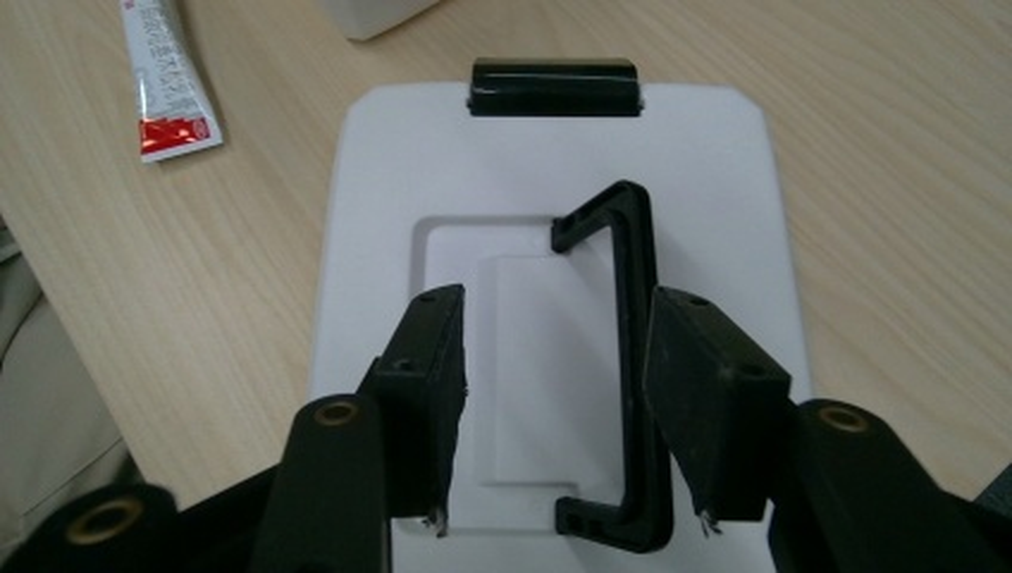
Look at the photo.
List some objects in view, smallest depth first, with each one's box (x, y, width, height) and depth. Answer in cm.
- black plastic handle: [551, 181, 122, 373]; 12.7 cm
- white plastic box: [310, 84, 502, 489]; 19.9 cm

